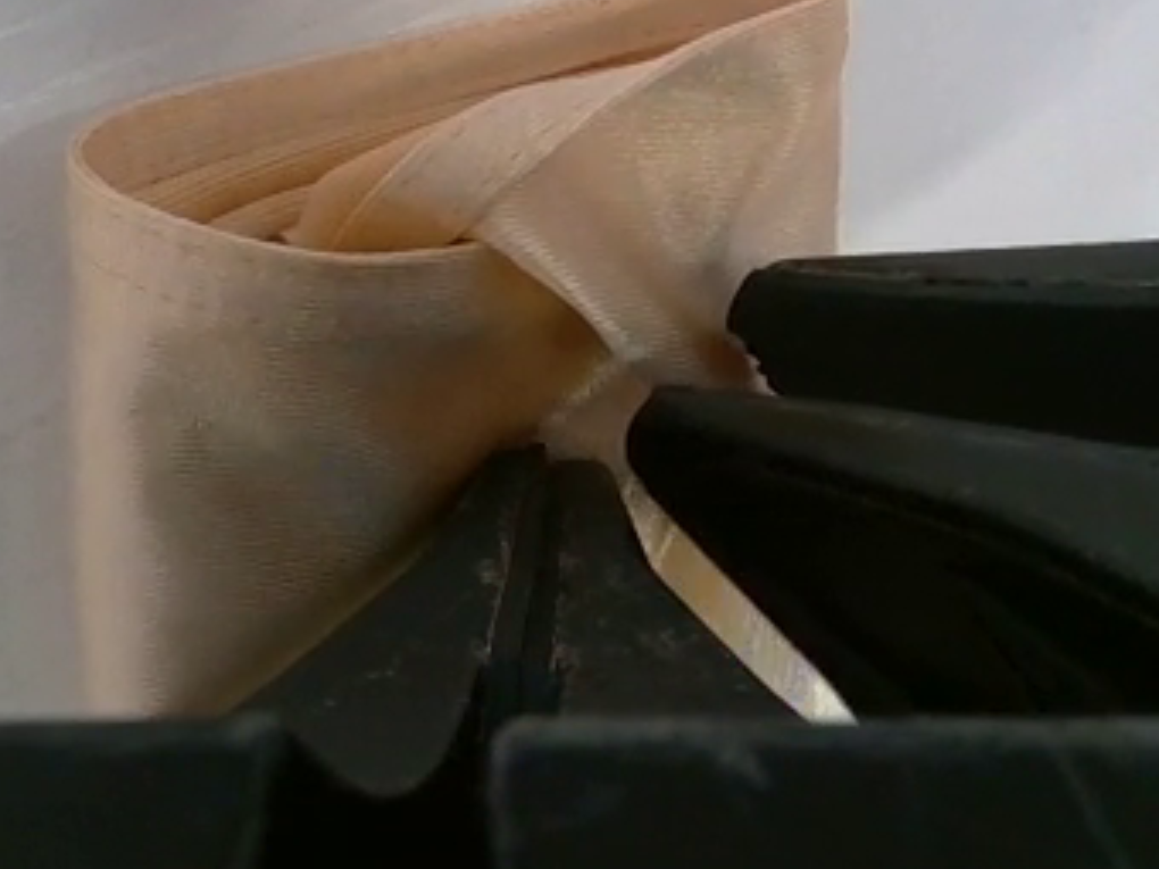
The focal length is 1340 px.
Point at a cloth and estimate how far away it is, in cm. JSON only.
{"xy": [383, 264], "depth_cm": 11.6}
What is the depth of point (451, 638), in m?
0.091
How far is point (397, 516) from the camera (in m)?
0.129
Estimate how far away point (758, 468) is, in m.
0.108
